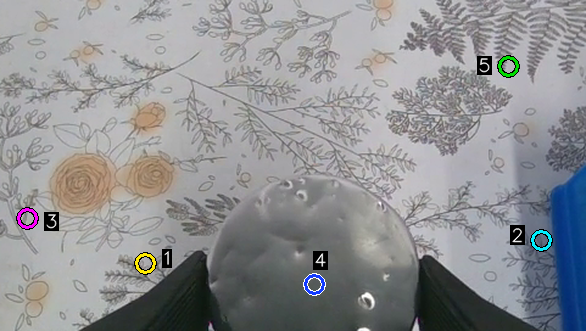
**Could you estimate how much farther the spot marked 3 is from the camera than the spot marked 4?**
0.187 m.

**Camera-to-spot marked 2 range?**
0.276 m.

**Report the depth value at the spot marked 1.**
0.293 m.

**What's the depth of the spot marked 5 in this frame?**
0.319 m.

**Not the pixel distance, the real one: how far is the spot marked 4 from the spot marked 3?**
0.245 m.

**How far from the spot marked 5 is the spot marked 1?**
0.245 m.

